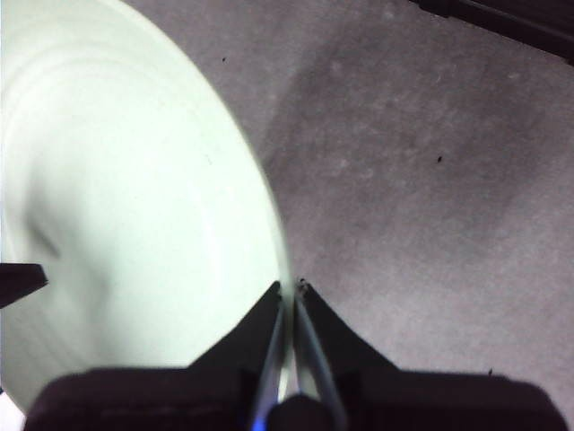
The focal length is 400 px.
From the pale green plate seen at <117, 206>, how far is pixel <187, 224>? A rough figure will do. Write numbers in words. Three centimetres
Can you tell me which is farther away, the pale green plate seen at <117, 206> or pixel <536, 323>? Pixel <536, 323>
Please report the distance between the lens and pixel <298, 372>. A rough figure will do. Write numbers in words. Eleven centimetres
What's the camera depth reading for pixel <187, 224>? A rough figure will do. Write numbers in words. Sixteen centimetres
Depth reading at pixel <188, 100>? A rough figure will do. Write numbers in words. Fourteen centimetres
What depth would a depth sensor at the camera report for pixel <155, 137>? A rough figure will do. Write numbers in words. Sixteen centimetres
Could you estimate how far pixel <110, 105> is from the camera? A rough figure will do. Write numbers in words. Sixteen centimetres
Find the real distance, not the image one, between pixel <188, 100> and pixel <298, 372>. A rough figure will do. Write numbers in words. Nine centimetres
